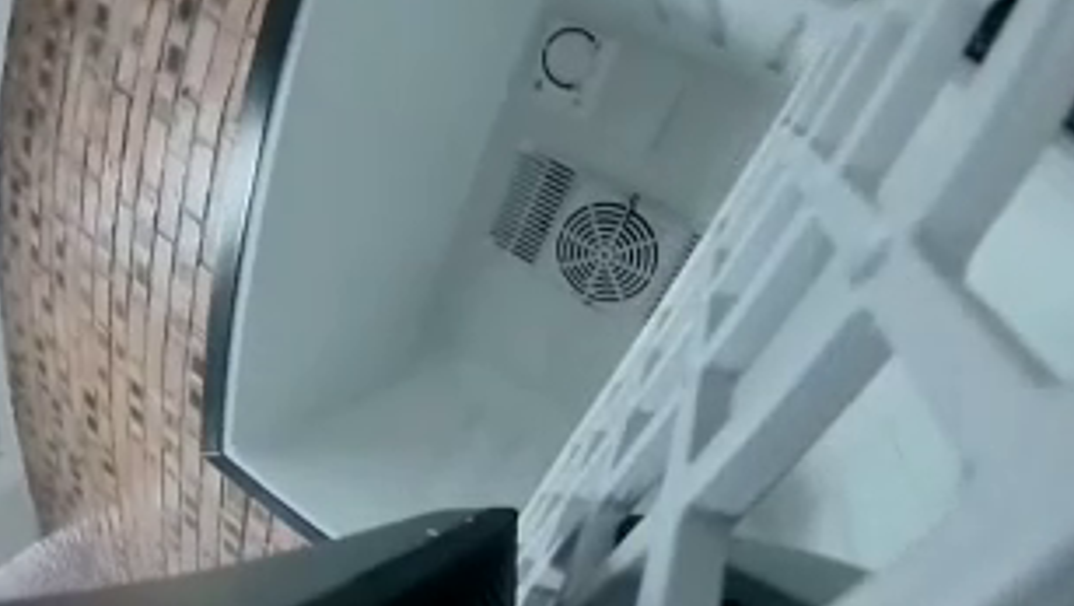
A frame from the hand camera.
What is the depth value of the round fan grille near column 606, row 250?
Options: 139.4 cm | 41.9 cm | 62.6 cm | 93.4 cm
41.9 cm

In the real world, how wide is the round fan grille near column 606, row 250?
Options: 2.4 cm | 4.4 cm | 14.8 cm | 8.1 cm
8.1 cm

